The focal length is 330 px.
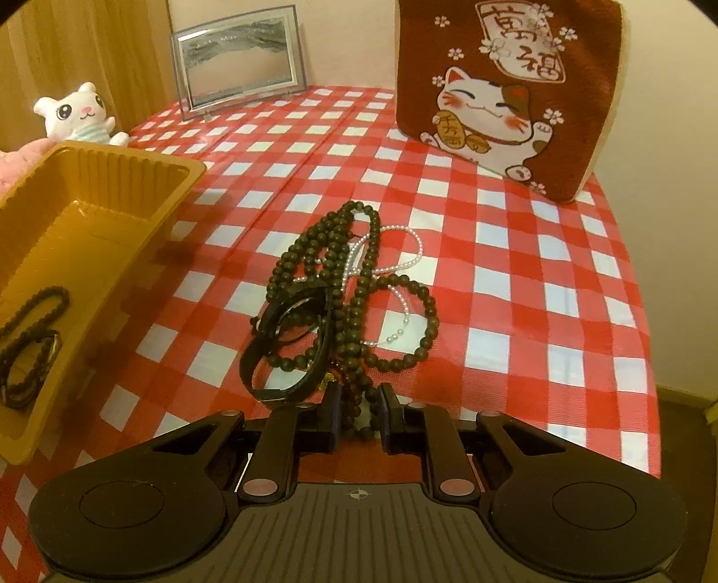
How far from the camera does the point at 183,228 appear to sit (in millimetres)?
274

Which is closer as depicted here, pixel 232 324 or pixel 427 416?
pixel 427 416

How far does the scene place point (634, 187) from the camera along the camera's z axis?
429 mm

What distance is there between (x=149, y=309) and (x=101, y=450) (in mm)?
113

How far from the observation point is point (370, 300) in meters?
0.21

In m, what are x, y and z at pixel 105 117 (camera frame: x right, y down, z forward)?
(-0.410, -0.312, 0.357)

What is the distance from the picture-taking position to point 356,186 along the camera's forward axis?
294 mm

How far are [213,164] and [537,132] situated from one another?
13.80 inches

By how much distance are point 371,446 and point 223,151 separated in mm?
381

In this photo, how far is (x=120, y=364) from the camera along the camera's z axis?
0.624 ft

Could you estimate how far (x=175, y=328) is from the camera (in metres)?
0.21

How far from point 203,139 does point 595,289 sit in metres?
0.50

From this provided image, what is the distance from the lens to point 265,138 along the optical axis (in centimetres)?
37.6

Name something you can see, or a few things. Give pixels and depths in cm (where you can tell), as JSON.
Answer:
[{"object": "long dark bead necklace", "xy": [359, 287]}, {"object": "dark bead bracelet", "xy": [36, 309]}, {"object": "red cat cushion", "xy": [502, 85], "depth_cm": 23.9}, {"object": "tray", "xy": [112, 157], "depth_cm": 22.9}, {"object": "black watch", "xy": [291, 323], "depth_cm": 20.1}, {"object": "thin pearl strand", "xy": [404, 264]}]

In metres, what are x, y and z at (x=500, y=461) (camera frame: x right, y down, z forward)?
(0.032, 0.034, 0.066)

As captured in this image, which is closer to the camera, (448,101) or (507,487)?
(507,487)

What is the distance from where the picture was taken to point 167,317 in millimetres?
214

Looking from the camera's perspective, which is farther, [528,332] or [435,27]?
[435,27]
